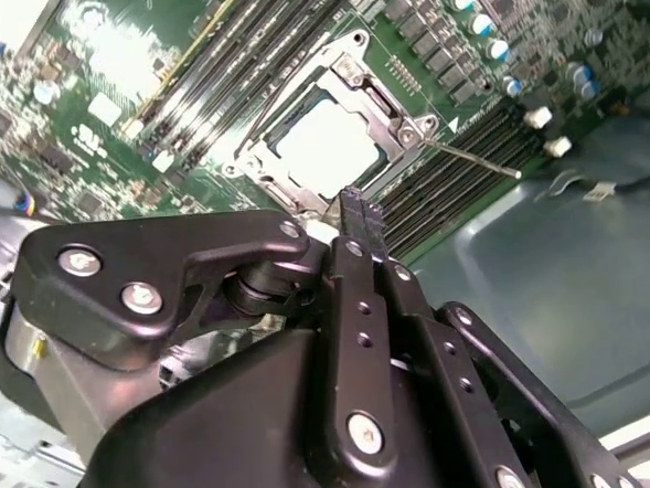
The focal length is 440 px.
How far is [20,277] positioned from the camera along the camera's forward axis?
6.7 centimetres

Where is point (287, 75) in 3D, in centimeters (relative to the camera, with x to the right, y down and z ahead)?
(-1.8, -8.2, 21.4)

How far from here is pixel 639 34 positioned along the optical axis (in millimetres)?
211

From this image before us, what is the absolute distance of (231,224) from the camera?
4.00 inches

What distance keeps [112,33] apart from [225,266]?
0.170 meters

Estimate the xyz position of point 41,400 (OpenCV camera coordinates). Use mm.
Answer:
(-51, 28, 76)

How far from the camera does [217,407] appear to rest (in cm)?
6.4

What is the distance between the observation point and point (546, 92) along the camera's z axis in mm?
223

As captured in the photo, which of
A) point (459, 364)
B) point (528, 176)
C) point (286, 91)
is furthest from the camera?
point (528, 176)

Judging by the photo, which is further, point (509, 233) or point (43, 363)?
point (509, 233)

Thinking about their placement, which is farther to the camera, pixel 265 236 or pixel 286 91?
pixel 286 91

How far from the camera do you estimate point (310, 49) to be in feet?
0.685

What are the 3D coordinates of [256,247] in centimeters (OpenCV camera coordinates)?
(-1.5, 0.1, 9.9)

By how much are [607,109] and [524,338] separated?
133mm

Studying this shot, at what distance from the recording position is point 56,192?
0.246 metres

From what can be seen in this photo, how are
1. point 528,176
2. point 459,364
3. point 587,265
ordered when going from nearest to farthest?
point 459,364 → point 587,265 → point 528,176

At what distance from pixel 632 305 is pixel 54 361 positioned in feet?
0.601

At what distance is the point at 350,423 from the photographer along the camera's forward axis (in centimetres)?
6.3

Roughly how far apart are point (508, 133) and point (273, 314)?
179 millimetres

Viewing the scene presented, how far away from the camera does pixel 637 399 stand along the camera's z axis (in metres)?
0.136

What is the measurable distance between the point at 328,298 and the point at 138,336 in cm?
4.2

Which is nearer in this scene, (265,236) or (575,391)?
(265,236)
